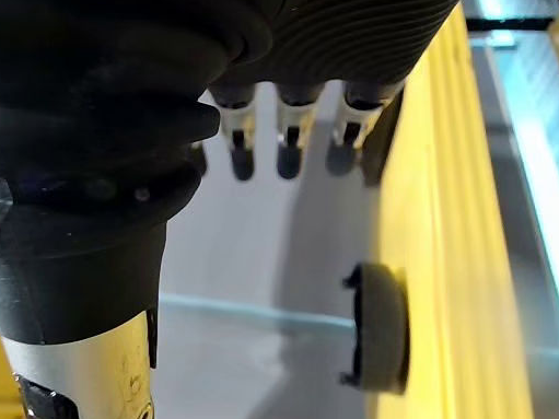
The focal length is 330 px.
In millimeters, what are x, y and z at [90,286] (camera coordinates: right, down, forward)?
(-41, 17, 68)

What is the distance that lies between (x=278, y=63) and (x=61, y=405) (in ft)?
0.356

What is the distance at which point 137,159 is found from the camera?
6.0cm

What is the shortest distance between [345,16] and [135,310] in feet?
0.279

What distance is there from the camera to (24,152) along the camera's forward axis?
4.8cm

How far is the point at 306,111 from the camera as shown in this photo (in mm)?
153

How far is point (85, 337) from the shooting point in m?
0.074

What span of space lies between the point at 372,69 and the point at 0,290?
106 mm

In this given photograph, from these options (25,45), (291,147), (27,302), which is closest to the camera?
(25,45)

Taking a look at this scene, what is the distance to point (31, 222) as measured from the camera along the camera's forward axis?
0.178 feet

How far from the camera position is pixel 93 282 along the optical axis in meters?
0.068

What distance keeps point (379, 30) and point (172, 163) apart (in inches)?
2.28

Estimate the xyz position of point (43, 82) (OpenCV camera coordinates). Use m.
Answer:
(-0.036, -0.019, 0.046)

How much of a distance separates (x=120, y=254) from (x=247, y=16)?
0.054 metres

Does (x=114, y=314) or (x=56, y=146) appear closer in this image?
(x=56, y=146)

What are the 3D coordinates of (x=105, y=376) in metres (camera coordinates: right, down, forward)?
(-0.045, 0.044, 0.082)

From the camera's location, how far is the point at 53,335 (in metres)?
0.071

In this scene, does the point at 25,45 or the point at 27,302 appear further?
the point at 27,302

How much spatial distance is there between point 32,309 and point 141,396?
4.8cm

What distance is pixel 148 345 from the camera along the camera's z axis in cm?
9.2

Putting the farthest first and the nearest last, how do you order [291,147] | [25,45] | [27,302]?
[291,147] → [27,302] → [25,45]

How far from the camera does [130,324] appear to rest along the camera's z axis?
0.262 ft
